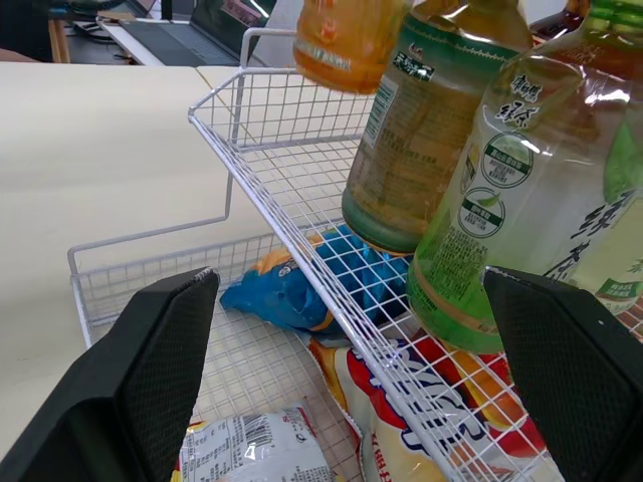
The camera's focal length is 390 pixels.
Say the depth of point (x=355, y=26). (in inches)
About 7.5 in from the camera.
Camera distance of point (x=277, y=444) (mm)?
222 mm from the camera.
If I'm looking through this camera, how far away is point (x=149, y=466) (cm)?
I'd say 6.4 cm.
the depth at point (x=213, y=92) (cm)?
Looks like 23.9 cm.
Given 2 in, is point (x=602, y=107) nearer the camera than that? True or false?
false
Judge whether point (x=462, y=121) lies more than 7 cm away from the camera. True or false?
true
